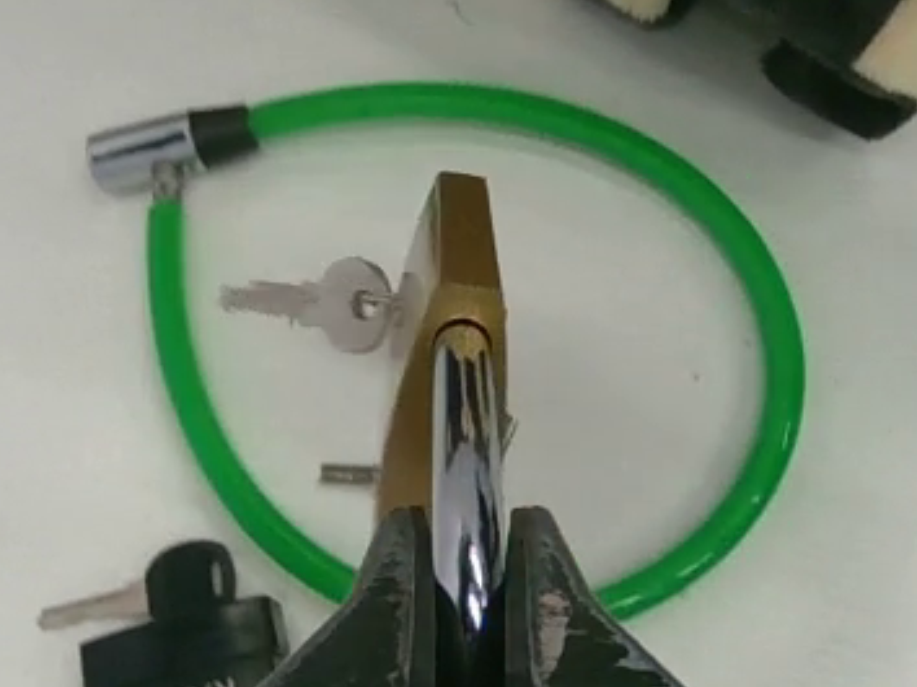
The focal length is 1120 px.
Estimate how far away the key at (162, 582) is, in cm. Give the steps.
Physical span ≈ 6.3 cm
Edge pixels: (40, 616), (230, 564)
Span in the image = √((230 − 40)² + (616 − 564)²) = 197 px
Depth = focal length × physical span ÷ span in the image = 1120 × 6.3 ÷ 197 = 35.8 cm
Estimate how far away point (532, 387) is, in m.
0.362
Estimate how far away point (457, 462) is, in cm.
13.1
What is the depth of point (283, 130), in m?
0.398
